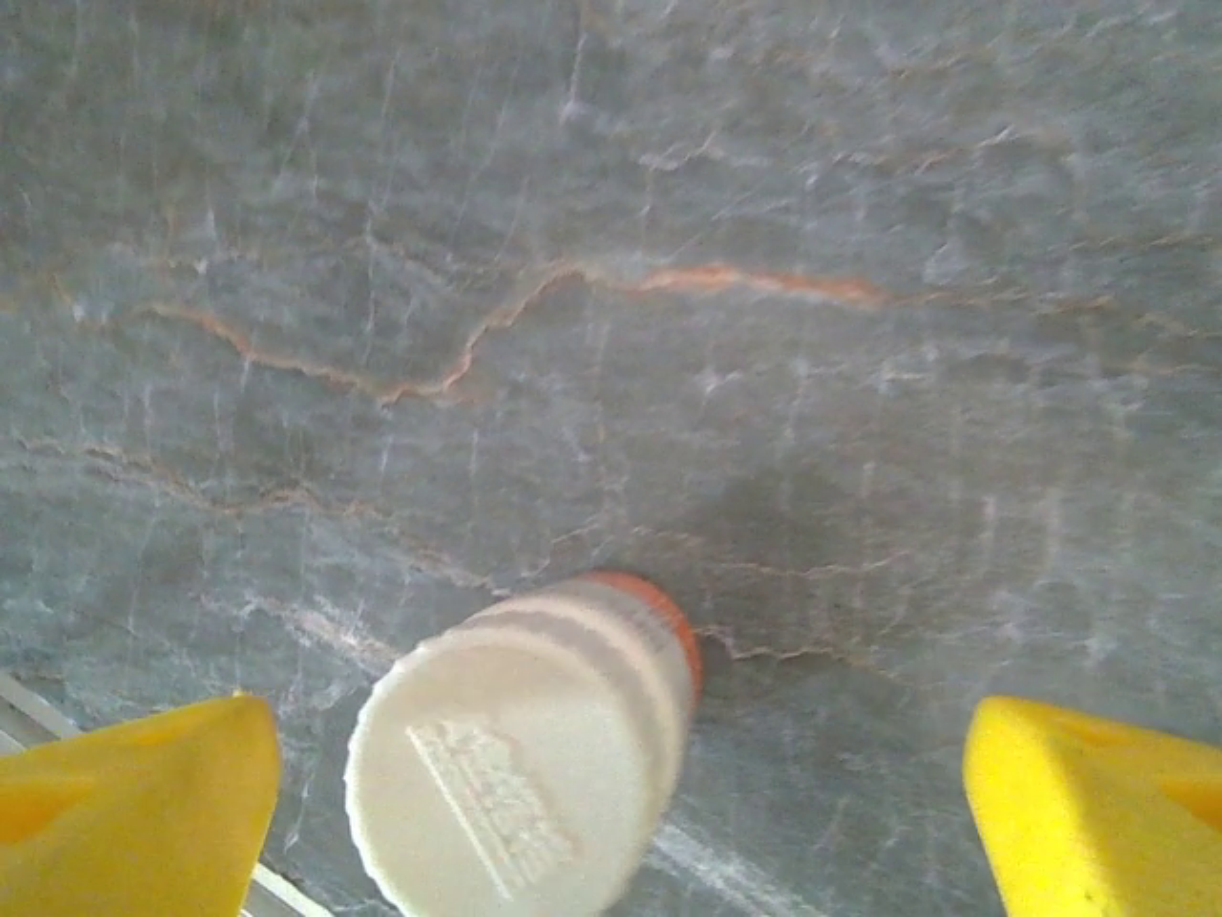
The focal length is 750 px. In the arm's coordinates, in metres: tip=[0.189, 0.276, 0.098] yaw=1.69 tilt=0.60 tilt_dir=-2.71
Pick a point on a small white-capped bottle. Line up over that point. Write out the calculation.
Small white-capped bottle: pixel (516, 746)
Going straight down, the gripper lands at: (621, 733)
Offset right in the picture ≈ -0.012 m
Offset up in the picture ≈ -0.001 m
Picture right, in the arm's axes = (cos(yaw), sin(yaw)) = (cos(1.69), sin(1.69)) = (-0.119, 0.993)
Picture up, in the arm's axes = (-sin(yaw), cos(yaw)) = (-0.993, -0.119)
Move = offset right × picture right + offset up × picture up = -0.012 × (-0.119, 0.993) + (-0.001) × (-0.993, -0.119) = (0.002, -0.012) m
Goal = tip + move = (0.189, 0.276) + (0.002, -0.012) = (0.191, 0.264) m
Distance to move = √(0.002² + (-0.012)²) = 0.012 m
Lined up to begin with (within 0.02 m)? 0.012 < 0.02, so yes
